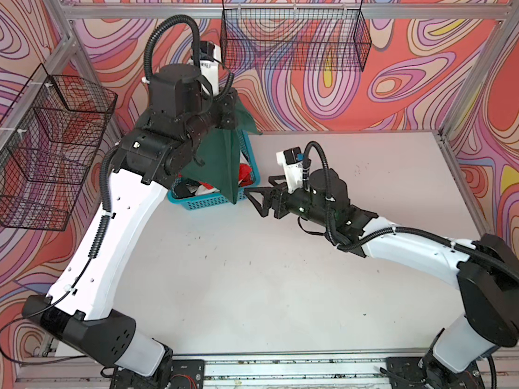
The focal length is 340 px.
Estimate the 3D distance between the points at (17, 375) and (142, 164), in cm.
67.7
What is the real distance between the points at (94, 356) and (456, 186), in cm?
108.9
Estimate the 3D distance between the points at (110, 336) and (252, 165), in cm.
64.4
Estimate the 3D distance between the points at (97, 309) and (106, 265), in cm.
5.4
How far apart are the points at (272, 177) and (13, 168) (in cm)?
55.6
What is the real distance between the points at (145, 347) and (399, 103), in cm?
104.9
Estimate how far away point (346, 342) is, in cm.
79.8
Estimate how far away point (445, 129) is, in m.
1.263
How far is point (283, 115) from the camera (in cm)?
124.2
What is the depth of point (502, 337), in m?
0.461
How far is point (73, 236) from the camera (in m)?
0.993
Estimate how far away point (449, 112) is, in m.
1.245
